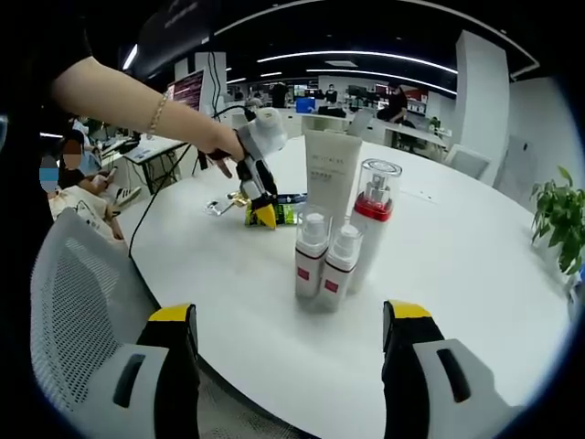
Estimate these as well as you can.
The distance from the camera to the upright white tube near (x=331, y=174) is 19.1 cm.
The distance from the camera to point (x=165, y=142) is 55.5 cm.
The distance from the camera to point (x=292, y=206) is 39.2 cm.
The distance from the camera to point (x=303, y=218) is 18.0 cm.
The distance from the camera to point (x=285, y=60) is 416.9 cm.
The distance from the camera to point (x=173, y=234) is 34.6 cm.
